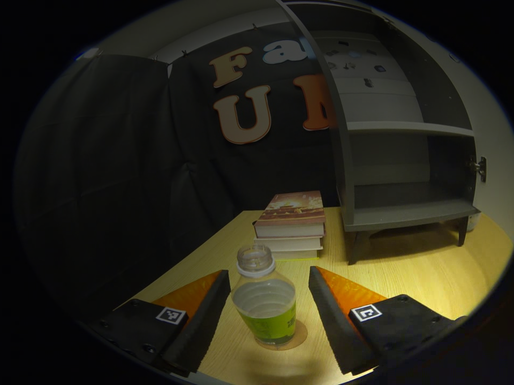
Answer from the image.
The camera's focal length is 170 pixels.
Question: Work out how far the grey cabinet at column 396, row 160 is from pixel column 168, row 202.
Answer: distance from the grey cabinet at column 396, row 160 to pixel column 168, row 202 is roughly 98.9cm

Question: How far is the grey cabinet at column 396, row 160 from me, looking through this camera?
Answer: Along the camera's viewing axis, the grey cabinet at column 396, row 160 is 39.8cm out.

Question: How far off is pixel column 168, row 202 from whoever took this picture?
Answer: The depth of pixel column 168, row 202 is 78.9cm.

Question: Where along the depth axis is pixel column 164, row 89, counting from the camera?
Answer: The estimated depth of pixel column 164, row 89 from the camera is 77.3cm.

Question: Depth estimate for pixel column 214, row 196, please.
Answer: The camera sees pixel column 214, row 196 at a depth of 93.5cm.

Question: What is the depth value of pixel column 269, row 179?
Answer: In camera coordinates, pixel column 269, row 179 has a depth of 78.9cm.

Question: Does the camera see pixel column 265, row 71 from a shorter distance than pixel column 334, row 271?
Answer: No.

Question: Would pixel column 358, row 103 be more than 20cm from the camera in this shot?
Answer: Yes.

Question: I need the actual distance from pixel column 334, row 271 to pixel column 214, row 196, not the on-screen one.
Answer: The distance from pixel column 334, row 271 to pixel column 214, row 196 is 76.3cm.

